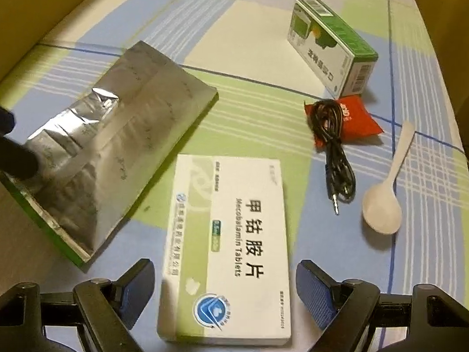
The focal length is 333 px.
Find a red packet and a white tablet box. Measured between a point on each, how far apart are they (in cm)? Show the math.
Red packet: pixel (356, 117), depth ≈ 27.1 cm
White tablet box: pixel (230, 243), depth ≈ 19.2 cm
Gap in the image plane ≈ 14.7 cm
Depth gap = 27.1 − 19.2 = 7.9 cm
Total distance = √(gap in the image plane² + depth gap²) = √(14.7² + 7.9²) = 16.7 cm
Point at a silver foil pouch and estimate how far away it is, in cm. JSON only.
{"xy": [111, 142], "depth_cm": 21.4}
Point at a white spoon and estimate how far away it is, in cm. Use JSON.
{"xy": [385, 199], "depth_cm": 23.5}
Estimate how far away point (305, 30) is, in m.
0.317
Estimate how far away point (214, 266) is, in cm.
18.4
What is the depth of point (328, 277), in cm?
11.1
